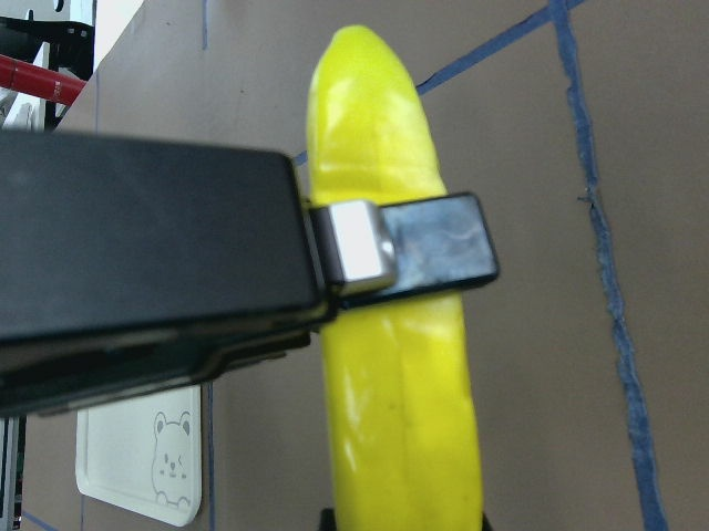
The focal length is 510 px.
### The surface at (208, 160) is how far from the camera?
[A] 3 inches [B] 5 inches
A

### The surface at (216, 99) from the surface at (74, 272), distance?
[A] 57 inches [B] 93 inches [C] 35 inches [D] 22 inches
D

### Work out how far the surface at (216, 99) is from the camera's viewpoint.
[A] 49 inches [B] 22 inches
B

